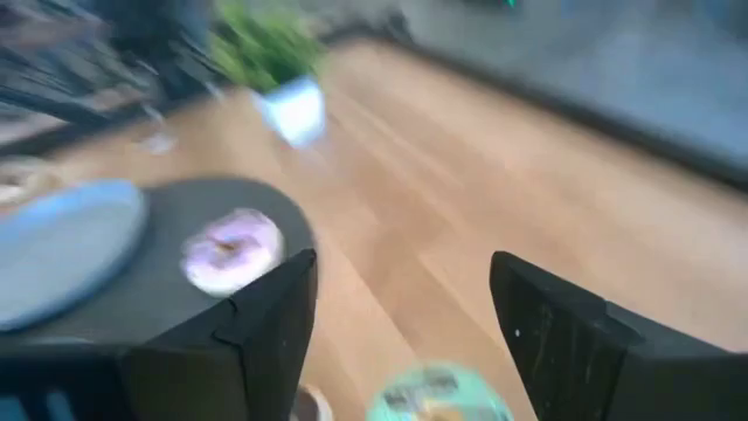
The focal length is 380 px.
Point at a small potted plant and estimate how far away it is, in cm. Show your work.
Pixel: (265, 50)
Edges: (250, 88), (311, 36)
Apparent size = √((311 − 250)² + (88 − 36)²) = 80 px
Physical size ≈ 8.9 cm
Depth = focal length × physical size / apparent size = 380 × 8.9 / 80 = 42.3 cm
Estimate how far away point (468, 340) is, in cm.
25.0
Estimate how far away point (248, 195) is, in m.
0.410
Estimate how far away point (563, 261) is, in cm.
28.3
